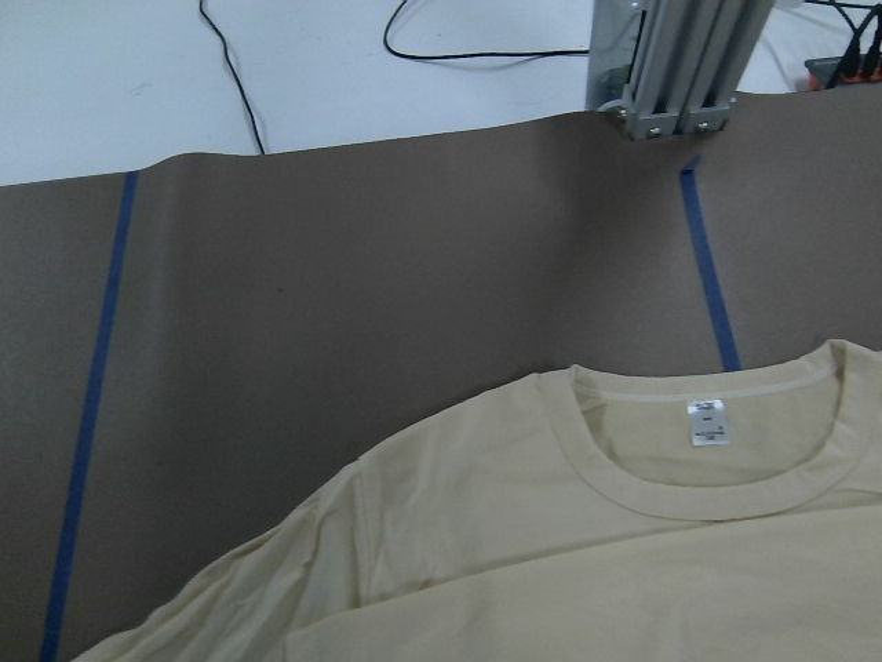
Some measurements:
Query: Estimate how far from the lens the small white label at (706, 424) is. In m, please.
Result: 0.364 m
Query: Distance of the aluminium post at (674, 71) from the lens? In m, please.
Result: 0.390 m
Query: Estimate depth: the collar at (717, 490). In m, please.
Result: 0.350 m
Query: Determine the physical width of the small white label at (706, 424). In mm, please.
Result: 20 mm
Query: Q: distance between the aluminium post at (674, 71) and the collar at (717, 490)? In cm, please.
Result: 25.0 cm
